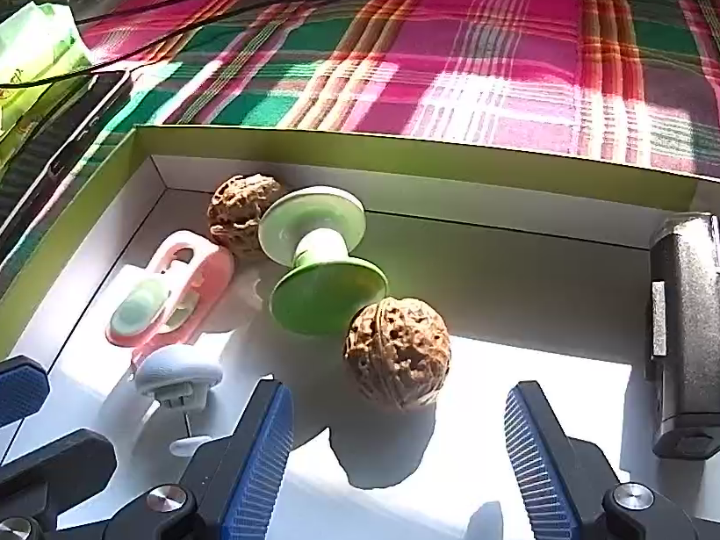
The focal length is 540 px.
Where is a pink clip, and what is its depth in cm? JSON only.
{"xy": [199, 281], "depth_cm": 16.6}
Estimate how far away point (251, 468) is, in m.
0.086
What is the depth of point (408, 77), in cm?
25.0
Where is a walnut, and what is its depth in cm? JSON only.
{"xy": [399, 341], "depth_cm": 13.5}
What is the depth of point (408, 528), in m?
0.126
